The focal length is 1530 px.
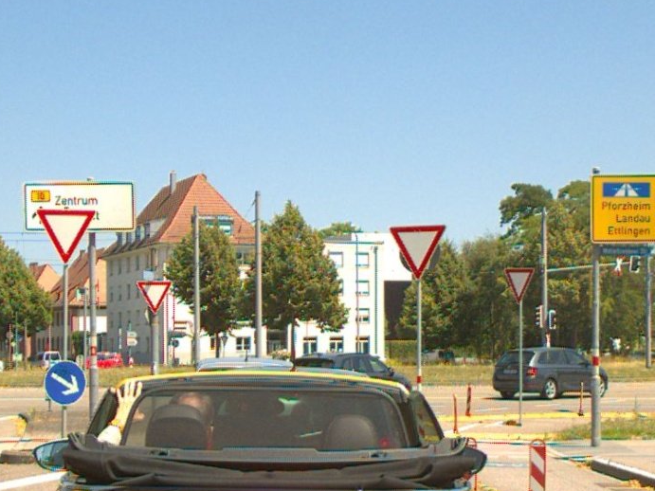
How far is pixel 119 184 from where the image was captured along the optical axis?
25.5 m

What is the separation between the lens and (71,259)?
69.8 ft

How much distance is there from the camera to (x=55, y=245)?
69.6 ft

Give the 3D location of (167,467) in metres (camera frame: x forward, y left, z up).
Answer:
(4.71, 0.50, -0.66)

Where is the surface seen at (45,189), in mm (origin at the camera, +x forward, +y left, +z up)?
(25332, 4687, 886)

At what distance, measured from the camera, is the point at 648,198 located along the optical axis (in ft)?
85.4

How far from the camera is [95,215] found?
21272 mm

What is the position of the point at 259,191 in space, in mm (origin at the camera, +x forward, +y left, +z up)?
(76691, 3423, 2520)

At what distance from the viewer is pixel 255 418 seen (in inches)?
225

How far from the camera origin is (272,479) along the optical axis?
4.72m

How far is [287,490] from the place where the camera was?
4643 mm

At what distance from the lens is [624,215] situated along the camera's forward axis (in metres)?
26.0

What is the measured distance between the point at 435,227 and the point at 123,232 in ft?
20.8
